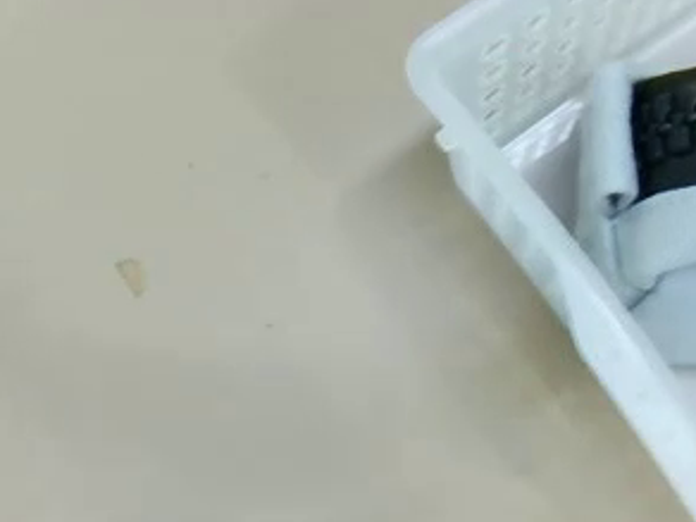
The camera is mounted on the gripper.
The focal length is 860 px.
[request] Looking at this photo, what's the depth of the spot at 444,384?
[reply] ~24.6 centimeters.
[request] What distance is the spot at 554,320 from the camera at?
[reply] ~24.8 centimeters.
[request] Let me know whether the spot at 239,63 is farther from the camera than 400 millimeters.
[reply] Nope.
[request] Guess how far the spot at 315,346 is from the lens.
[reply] ~25.1 centimeters.
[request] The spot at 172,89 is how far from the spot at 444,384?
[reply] ~12.7 centimeters.
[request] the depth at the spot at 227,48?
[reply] ~27.4 centimeters.
